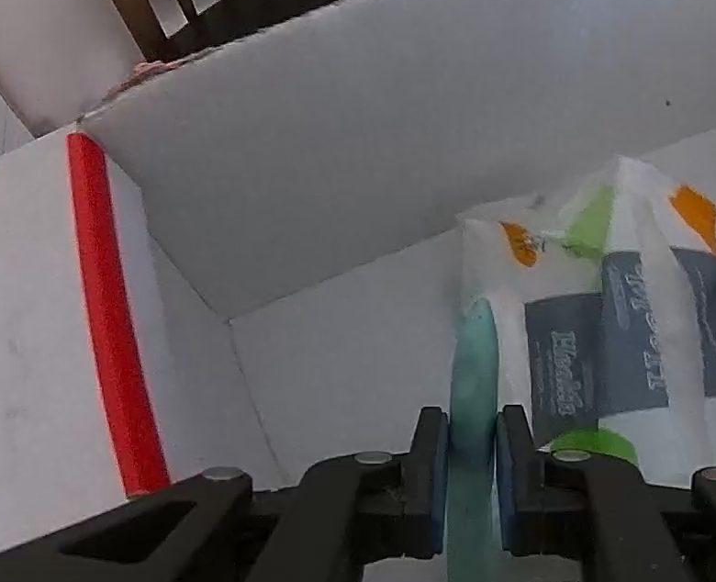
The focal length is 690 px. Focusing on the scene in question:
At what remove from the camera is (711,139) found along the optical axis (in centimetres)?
24.9

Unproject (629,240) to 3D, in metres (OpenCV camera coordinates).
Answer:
(0.075, -0.014, 0.179)

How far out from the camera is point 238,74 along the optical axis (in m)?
0.162

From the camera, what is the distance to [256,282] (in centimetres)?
23.5

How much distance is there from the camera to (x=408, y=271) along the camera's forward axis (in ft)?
0.808

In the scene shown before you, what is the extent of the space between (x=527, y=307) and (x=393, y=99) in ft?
0.239

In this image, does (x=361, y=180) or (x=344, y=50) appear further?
(x=361, y=180)

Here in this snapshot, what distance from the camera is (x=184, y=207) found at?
0.633ft

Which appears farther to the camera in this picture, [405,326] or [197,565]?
[405,326]

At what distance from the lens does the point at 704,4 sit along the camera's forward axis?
187mm

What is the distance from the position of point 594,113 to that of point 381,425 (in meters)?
0.128

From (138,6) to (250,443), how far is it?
0.754 metres

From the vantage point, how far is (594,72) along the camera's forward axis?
0.202m

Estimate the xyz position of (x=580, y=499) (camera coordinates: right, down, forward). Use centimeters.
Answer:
(3.2, 3.1, 9.4)

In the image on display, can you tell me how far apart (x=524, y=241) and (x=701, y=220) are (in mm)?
55

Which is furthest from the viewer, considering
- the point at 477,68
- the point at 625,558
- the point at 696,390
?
the point at 477,68

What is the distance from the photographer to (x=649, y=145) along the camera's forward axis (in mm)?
247

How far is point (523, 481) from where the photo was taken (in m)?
0.100

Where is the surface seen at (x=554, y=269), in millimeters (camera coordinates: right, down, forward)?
(57, -6, 193)

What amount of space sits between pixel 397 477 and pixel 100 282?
0.074 meters

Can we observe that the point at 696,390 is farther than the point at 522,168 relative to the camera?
No

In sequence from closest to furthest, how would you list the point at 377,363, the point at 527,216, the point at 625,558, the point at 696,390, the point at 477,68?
the point at 625,558 < the point at 696,390 < the point at 477,68 < the point at 527,216 < the point at 377,363

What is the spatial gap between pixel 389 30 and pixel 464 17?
2.1 cm
